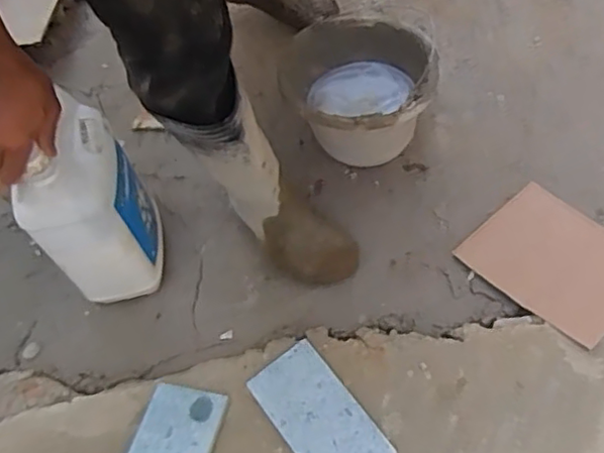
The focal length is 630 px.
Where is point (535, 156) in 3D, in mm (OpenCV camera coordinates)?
(397, -118, 1032)

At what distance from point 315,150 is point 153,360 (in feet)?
1.42

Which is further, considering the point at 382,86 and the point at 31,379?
the point at 382,86

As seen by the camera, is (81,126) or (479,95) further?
(479,95)

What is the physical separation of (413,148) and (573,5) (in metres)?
0.50

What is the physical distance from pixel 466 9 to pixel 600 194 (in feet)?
1.68

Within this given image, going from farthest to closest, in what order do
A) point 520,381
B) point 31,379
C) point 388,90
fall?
point 388,90
point 31,379
point 520,381

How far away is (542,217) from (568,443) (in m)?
0.45

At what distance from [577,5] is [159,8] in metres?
0.94

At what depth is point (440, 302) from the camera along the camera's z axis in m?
0.92

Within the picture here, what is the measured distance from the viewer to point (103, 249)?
2.826 ft

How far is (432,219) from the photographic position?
3.262ft

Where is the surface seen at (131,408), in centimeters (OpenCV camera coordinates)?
(-22.2, 24.1, 88.2)

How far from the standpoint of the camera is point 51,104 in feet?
2.32

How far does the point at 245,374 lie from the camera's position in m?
0.88

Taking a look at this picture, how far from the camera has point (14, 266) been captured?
108.3cm

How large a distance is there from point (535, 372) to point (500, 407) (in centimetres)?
6.7

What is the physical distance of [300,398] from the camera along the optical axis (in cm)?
84.1

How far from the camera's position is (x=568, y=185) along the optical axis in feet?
3.22

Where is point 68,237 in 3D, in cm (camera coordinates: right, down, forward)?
(-29.1, 1.3, 84.3)

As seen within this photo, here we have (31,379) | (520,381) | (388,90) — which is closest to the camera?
(520,381)

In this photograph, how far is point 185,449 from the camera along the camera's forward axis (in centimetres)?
82.6

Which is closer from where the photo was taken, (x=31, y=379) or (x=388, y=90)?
(x=31, y=379)
